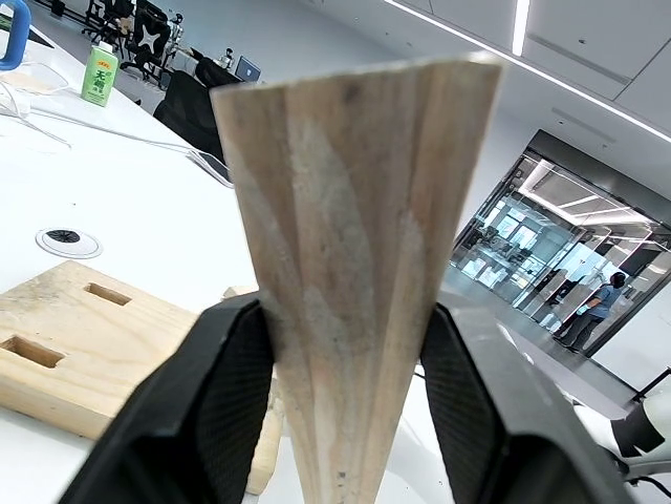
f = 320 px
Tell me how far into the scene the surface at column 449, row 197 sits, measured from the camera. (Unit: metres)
Around 0.060 m.
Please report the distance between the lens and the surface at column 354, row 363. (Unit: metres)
Around 0.077 m.
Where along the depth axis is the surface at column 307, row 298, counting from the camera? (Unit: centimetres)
Around 7.0 cm.
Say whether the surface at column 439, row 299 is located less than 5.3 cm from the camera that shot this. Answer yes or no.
No.
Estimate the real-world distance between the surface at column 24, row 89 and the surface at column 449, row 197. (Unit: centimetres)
Around 94.6 cm.
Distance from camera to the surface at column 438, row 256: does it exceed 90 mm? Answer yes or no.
No.
